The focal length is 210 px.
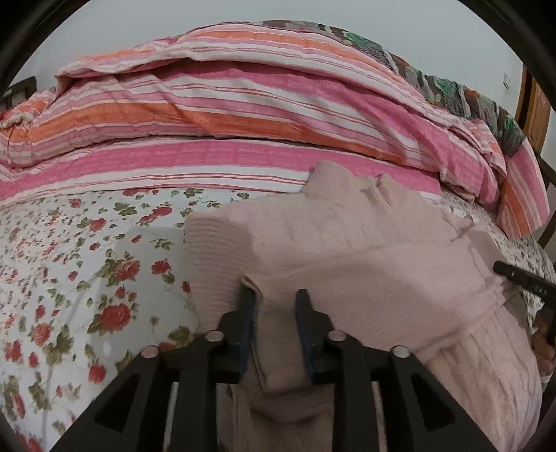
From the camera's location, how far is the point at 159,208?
185mm

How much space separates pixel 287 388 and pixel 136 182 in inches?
9.90

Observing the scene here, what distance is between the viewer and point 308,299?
0.347 feet

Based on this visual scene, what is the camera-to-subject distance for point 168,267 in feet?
0.45

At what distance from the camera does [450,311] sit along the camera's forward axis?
0.13 metres

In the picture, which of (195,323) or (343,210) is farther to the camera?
(343,210)

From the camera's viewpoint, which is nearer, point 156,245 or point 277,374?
point 277,374

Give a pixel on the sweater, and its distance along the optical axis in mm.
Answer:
(347, 271), 150 mm

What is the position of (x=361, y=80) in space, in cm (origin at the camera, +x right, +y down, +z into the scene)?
(12.3, -22.9, 22.2)

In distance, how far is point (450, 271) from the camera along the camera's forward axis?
0.539 feet

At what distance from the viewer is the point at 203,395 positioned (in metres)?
0.05

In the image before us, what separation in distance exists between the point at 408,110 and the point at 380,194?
176 millimetres

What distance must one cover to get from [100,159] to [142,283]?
0.25m

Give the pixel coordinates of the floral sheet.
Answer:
(87, 278)

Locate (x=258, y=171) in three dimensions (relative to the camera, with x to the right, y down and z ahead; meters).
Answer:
(-0.019, -0.082, 0.243)

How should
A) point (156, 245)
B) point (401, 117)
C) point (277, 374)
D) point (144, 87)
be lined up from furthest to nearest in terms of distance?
point (401, 117) → point (144, 87) → point (156, 245) → point (277, 374)

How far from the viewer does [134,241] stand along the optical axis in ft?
0.49

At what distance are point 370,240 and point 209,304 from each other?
0.15 metres

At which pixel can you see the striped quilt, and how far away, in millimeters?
(243,114), 245 millimeters

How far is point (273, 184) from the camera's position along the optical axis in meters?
0.24
